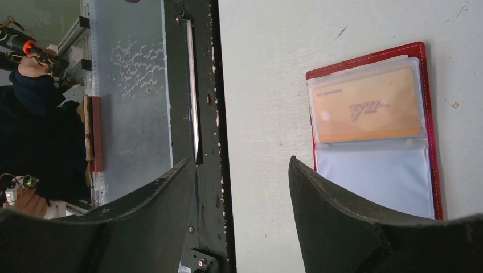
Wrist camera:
Q: Sliding the camera sideways to centre the wallet at (376, 156), which way should it move, left or right?
A: right
Q: What sign is the wallet at (376, 156)'s horizontal offset from centre if leftward counts as positive, negative or positive?
A: negative
